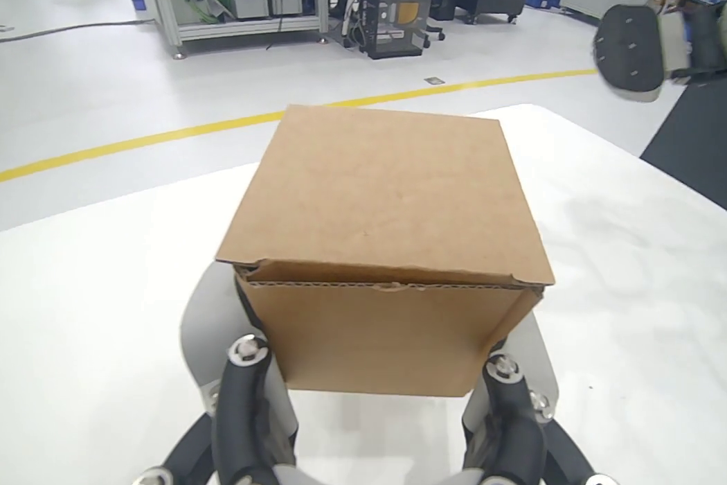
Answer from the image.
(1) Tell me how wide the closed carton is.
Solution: 81 millimetres
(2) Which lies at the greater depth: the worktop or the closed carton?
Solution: The worktop
